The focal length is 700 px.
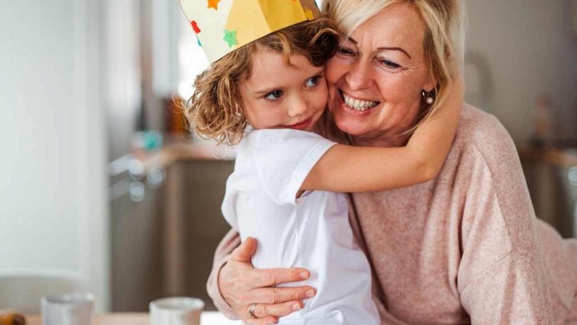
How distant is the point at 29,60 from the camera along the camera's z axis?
2.80m

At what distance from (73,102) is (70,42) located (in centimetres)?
24

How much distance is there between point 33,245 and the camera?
2897 millimetres

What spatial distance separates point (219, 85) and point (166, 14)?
4.38 meters

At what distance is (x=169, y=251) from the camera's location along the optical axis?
15.6 feet

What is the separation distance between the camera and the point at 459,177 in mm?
1335

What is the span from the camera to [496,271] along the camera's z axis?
1.26 metres

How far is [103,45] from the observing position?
3.00m

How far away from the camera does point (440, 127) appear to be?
4.19 ft

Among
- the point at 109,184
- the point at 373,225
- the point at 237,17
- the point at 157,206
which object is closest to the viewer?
the point at 237,17

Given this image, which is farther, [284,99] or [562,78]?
[562,78]

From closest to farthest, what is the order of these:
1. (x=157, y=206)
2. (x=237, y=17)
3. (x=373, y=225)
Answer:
(x=237, y=17) → (x=373, y=225) → (x=157, y=206)

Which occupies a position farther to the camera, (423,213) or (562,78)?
(562,78)

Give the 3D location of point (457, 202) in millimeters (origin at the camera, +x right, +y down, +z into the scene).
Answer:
(321, 75, 1335)

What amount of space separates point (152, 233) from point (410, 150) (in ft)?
10.7

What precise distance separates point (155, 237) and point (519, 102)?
8.97 feet

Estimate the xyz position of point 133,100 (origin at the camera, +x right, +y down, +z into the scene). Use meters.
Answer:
(-0.95, -0.38, 4.30)

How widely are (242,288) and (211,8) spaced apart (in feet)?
1.71

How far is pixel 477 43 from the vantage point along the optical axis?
5005 mm

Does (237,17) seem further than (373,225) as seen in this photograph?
No

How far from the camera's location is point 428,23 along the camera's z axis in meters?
1.29

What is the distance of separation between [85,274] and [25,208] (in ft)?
1.24

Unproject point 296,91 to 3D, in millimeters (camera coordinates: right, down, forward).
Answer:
(14, -126, 1247)
